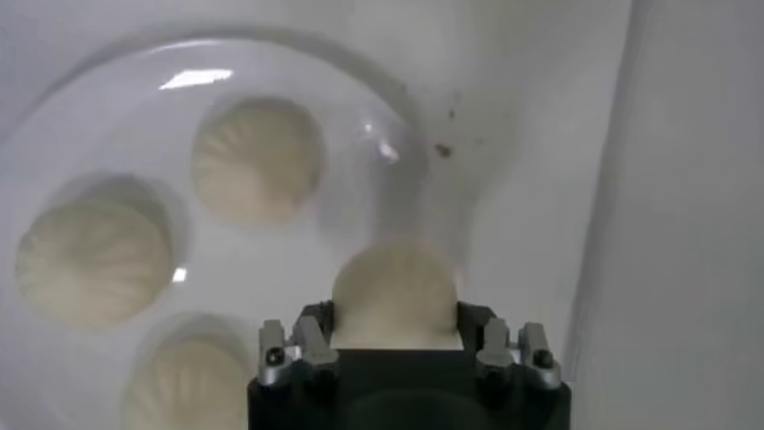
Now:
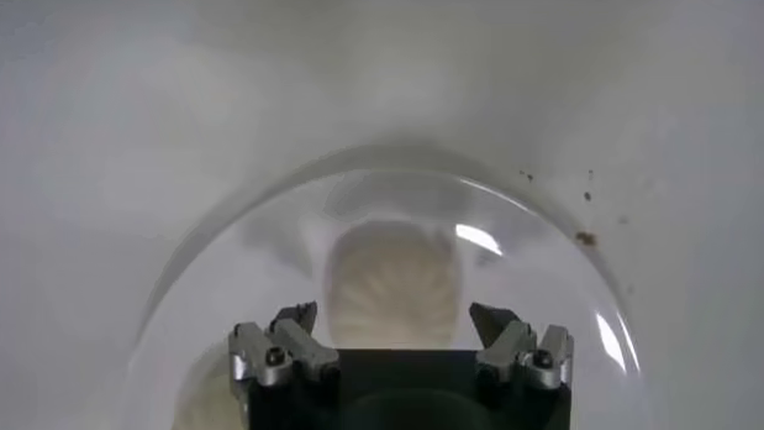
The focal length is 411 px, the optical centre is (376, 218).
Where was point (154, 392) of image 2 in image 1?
[6, 211]
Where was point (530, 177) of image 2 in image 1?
[404, 84]
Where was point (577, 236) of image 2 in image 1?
[435, 147]
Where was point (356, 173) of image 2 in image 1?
[232, 41]
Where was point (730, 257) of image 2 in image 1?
[560, 188]
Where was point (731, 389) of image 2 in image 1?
[537, 294]
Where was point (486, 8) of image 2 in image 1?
out of view
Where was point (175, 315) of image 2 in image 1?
[35, 142]
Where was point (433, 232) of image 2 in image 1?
[303, 115]
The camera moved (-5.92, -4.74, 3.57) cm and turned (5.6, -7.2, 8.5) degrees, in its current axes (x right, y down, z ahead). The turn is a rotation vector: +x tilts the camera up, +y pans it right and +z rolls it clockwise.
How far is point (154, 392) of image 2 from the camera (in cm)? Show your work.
Same point in image 1: (6, 211)
Lens distortion: small
Corrected for the turn = (6, 211) rotated by (-5.6, 7.2, -8.5) degrees = (93, 296)
Shift in y = 296 - 392 = -96 px
Pixels from centre = 296 - 218 = 78 px
Depth = (focal length * move down - pixels from centre * move ahead) / shift = (411 * (-4.74) - 78 * 3.57) / (-96) = (-1948.14 - 278.46) / (-96) = -2226.6 / (-96) = 23.2 cm
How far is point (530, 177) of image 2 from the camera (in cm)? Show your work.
Same point in image 1: (404, 84)
Lens distortion: small
Corrected for the turn = (404, 84) rotated by (-5.6, 7.2, -8.5) degrees = (438, 119)
Shift in x = 438 - 530 = -92 px
Pixels from centre = 438 - 376 = 62 px
Depth = (focal length * move right - pixels from centre * move ahead) / shift = (411 * (-5.92) - 62 * 3.57) / (-92) = (-2433.12 - 221.34) / (-92) = -2654.46 / (-92) = 28.9 cm
